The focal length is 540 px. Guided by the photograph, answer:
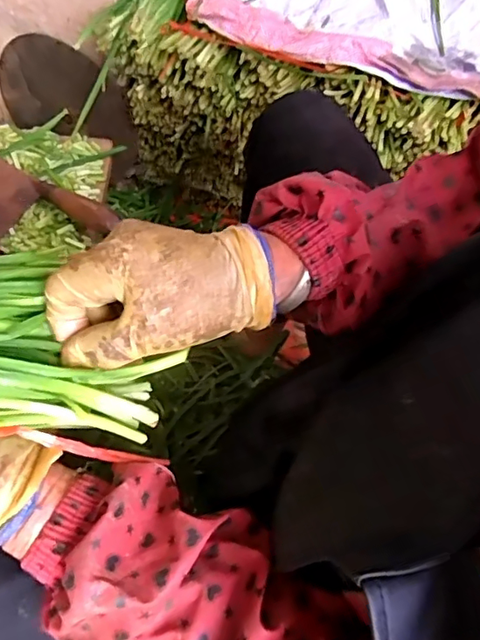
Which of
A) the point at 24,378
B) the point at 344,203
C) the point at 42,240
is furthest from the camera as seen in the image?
the point at 42,240

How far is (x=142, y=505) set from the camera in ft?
0.971

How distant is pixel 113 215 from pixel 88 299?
14.09 inches

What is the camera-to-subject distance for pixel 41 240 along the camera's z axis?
62.6 cm

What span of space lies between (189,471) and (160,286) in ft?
1.590

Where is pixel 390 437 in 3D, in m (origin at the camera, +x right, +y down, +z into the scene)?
(0.073, 0.058, 0.266)

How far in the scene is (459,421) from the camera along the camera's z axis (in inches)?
9.47

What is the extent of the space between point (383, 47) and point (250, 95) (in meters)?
0.177

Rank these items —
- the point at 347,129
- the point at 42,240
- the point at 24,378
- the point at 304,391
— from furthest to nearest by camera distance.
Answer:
the point at 42,240, the point at 347,129, the point at 304,391, the point at 24,378

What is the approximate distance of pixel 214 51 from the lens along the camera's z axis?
702mm

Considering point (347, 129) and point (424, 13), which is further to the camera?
point (424, 13)

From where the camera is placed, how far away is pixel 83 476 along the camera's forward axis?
0.997ft

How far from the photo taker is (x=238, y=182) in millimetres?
904

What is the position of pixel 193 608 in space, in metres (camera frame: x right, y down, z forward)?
(-0.024, 0.144, 0.270)

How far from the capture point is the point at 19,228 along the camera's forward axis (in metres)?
0.619

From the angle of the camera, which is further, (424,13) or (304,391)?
(424,13)

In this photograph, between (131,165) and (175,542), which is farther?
(131,165)

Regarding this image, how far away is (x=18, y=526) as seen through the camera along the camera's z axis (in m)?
0.275

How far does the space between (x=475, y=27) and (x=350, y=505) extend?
720 millimetres

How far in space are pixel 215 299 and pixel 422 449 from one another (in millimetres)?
122

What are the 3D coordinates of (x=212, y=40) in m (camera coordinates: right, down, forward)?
(-0.038, -0.365, 0.702)

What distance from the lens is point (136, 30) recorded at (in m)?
0.692

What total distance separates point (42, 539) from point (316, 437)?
0.154 m
